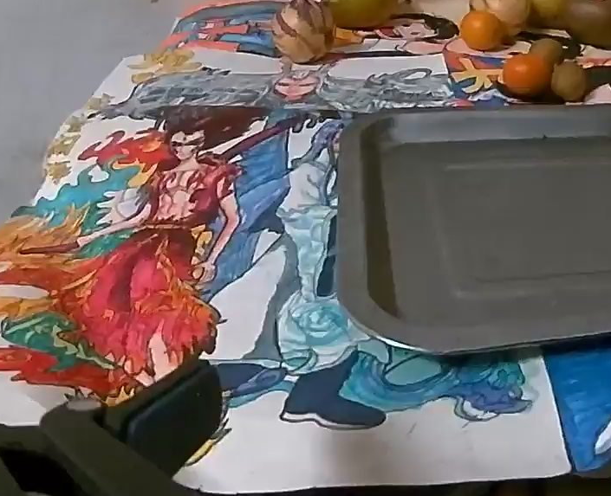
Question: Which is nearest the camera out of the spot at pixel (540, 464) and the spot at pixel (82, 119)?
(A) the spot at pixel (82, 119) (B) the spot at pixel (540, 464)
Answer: B

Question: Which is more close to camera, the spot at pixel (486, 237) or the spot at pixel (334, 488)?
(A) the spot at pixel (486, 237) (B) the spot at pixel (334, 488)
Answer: B

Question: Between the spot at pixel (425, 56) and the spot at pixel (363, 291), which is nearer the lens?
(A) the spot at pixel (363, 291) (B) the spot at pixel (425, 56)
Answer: A

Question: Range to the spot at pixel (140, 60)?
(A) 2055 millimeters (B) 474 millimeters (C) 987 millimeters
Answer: B

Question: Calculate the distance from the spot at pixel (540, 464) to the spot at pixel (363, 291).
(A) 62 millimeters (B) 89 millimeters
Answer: B

